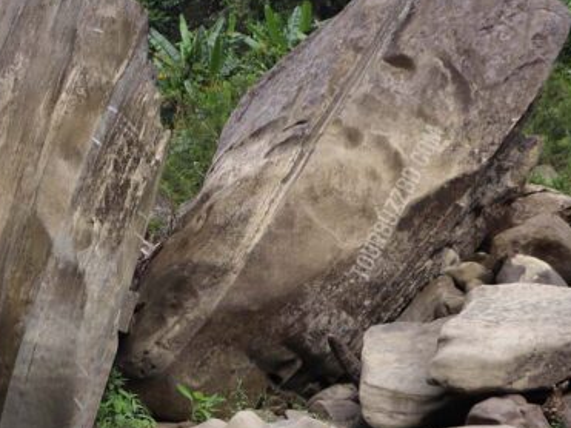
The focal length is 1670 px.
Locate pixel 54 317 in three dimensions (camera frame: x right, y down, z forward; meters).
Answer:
(-1.59, 0.72, 11.45)

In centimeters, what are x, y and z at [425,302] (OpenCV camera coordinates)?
(116, 74, 1409)

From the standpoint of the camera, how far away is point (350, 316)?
1363 centimetres

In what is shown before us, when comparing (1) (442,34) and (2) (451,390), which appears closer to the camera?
(2) (451,390)

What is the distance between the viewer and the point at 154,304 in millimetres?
13710

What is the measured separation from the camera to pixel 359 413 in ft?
42.4

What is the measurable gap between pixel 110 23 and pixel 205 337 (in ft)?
8.93

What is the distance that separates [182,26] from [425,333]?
13947mm

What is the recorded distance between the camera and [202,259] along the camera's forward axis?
1350 cm

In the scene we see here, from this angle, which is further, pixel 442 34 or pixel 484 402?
pixel 442 34

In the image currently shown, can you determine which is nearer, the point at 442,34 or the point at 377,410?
the point at 377,410

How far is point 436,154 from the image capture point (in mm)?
13963

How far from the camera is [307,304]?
13.5 metres

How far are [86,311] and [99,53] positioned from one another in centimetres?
196

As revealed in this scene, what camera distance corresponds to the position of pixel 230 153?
14.8m

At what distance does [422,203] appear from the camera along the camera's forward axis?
13854mm

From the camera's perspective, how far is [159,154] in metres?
12.3

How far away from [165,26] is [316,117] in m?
19.1

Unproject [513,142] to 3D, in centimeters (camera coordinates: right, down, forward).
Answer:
(197, -62, 1484)

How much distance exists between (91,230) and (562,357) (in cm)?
341

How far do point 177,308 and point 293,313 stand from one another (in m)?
0.94
